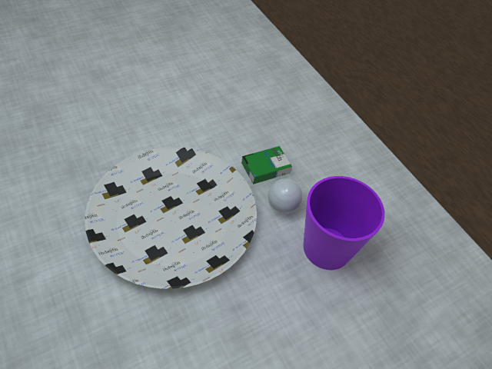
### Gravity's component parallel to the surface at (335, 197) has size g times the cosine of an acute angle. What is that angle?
about 8 degrees

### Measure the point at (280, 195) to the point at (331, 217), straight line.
about 7 cm

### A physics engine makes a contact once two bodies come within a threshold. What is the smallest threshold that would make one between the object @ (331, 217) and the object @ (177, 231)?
about 6 cm

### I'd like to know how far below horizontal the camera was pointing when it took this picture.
about 52 degrees

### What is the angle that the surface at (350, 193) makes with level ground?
about 82 degrees

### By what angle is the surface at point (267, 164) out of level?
about 0 degrees

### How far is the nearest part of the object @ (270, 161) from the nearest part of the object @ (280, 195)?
about 2 cm

